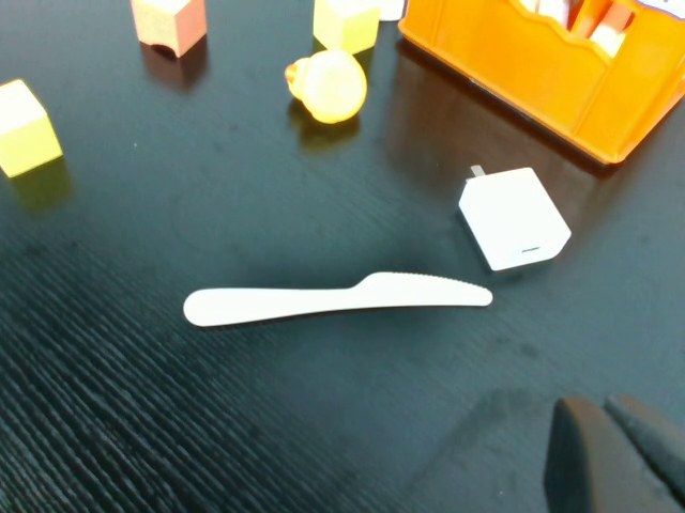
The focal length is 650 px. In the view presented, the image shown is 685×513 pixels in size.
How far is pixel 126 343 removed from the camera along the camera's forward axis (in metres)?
0.348

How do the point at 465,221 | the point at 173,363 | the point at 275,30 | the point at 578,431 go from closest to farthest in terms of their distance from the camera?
1. the point at 578,431
2. the point at 173,363
3. the point at 465,221
4. the point at 275,30

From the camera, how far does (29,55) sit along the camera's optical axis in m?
0.459

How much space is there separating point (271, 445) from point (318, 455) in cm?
2.4

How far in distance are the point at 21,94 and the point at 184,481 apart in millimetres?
251

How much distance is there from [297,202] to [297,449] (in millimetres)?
159

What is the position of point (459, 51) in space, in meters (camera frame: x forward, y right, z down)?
(0.479, 0.087, -0.161)

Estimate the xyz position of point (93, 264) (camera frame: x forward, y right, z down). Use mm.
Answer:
(371, -140, -3)

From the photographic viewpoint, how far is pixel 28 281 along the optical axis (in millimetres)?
361

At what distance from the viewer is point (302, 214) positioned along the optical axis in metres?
0.407

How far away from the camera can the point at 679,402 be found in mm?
366

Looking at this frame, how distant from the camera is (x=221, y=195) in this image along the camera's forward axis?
409 mm

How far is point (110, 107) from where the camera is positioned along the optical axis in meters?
0.439

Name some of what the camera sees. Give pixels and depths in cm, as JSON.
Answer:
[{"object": "holder", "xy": [557, 64], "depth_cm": 43.4}, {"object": "grey-blue knife", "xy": [337, 300], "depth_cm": 37.3}]

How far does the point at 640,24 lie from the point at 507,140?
112 millimetres

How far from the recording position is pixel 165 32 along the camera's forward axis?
0.466 meters

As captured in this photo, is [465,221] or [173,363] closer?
[173,363]

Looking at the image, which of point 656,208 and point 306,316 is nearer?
point 306,316
